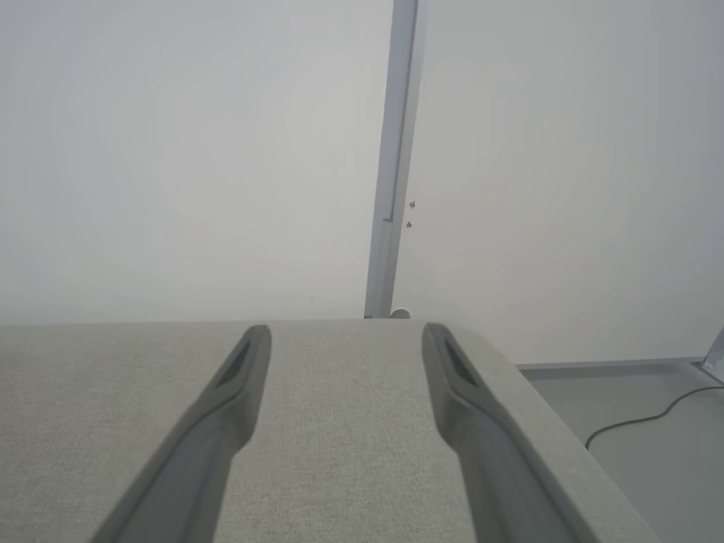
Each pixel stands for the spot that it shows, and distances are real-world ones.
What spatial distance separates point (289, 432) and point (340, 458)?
0.049 metres

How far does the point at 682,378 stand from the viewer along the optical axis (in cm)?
103.6

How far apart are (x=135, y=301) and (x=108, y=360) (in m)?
0.269

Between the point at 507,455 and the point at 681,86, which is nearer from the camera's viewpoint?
the point at 507,455

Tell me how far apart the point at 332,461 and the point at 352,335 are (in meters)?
0.195

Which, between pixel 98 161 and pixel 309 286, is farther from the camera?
pixel 309 286

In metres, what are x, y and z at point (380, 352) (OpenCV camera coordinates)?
(0.022, 0.097, 0.444)

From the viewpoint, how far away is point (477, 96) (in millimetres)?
627

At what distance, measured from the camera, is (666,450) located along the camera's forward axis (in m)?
0.810

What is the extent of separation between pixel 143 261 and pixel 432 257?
0.522 m

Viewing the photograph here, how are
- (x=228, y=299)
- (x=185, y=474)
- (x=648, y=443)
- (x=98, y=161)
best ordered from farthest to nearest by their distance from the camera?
(x=648, y=443) > (x=228, y=299) > (x=98, y=161) > (x=185, y=474)

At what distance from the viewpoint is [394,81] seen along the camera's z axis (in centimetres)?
57.0

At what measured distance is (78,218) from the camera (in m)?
0.532

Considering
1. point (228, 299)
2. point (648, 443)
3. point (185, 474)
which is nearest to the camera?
point (185, 474)

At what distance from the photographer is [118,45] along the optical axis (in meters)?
0.454

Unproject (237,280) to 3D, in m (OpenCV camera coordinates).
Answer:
(-0.217, 0.018, 0.642)

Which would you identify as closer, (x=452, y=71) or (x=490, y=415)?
(x=490, y=415)

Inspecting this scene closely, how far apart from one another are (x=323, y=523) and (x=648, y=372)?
1151 mm

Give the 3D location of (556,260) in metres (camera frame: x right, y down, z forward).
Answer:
(0.413, -0.022, 0.819)

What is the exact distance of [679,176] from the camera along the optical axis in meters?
0.796

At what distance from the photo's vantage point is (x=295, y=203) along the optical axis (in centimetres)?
60.9

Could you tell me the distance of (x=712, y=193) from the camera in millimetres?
836

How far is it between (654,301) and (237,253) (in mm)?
985
